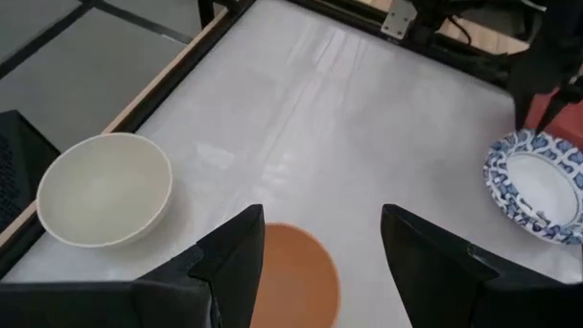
Operator: Check whether the point at (314,92) lies at a greater depth than the point at (21,109). (Y/N)
Robot: N
Operator: Please report the distance between the lens and the point at (159,95).
Robot: 528 millimeters
Operator: Check whether the distance from the camera to the point at (170,30) exceeds 3000 millimeters. (Y/N)
Robot: N
